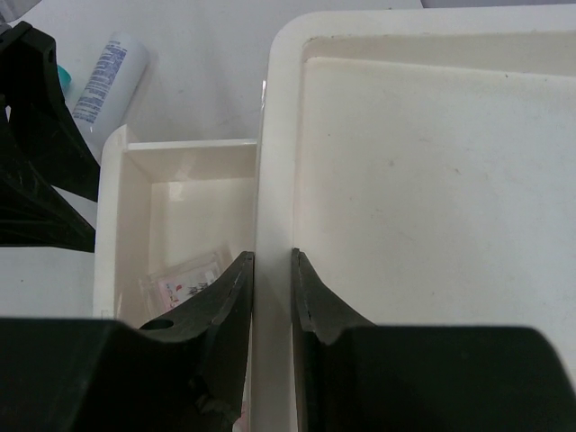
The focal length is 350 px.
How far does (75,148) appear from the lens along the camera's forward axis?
0.786ft

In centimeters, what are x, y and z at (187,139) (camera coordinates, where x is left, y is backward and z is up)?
(11.7, -40.9, 9.6)

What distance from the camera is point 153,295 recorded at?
301 millimetres

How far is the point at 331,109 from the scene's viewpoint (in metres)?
0.167

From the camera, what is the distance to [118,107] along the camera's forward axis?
0.378 meters

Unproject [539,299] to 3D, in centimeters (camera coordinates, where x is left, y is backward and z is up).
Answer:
(-11.6, -16.1, -3.6)

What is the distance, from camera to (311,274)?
4.54 inches

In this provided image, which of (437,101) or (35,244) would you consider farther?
(35,244)

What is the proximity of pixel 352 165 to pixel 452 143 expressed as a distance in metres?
0.052

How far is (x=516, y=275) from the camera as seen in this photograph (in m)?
0.162

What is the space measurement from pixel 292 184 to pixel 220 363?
0.088 m

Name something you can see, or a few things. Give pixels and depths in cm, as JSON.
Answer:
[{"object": "white tube", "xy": [103, 76], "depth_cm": 36.8}]

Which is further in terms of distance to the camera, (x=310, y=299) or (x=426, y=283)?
(x=426, y=283)

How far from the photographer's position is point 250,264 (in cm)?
12.8

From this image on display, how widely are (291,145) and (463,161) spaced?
3.34 inches

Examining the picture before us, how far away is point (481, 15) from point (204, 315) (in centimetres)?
17.8

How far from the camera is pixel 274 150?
0.493ft

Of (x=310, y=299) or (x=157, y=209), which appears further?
(x=157, y=209)
